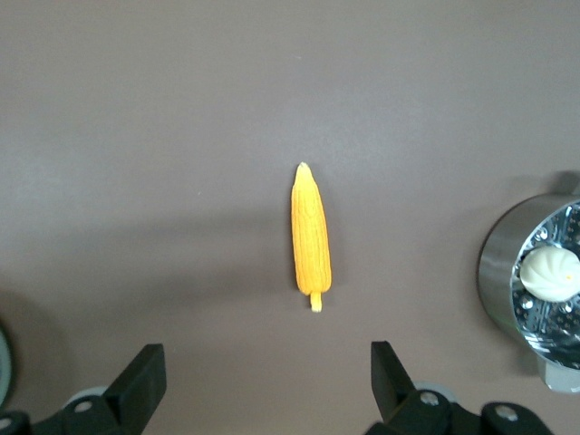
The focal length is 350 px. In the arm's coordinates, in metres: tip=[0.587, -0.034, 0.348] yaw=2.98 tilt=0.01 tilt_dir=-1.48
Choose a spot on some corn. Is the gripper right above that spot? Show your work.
Corn: pixel (309, 221)
Spot straight below the gripper: (283, 235)
Error right in the image ~ 0.036 m
Error up in the image ~ 0.024 m
Image right, in the arm's axes = (cos(yaw), sin(yaw)) = (cos(2.98), sin(2.98)) = (-0.987, 0.161)
Image up, in the arm's axes = (-sin(yaw), cos(yaw)) = (-0.161, -0.987)
Move = error right * image right + error up * image up = 0.036 * (-0.987, 0.161) + 0.024 * (-0.161, -0.987) = (-0.039, -0.018) m
Target = tip + move = (0.587, -0.034) + (-0.039, -0.018) = (0.548, -0.052) m
Length of the move = sqrt((-0.039)**2 + (-0.018)**2) = 0.043 m
Lined up (within 0.02 m)? 0.043 >= 0.02, so no
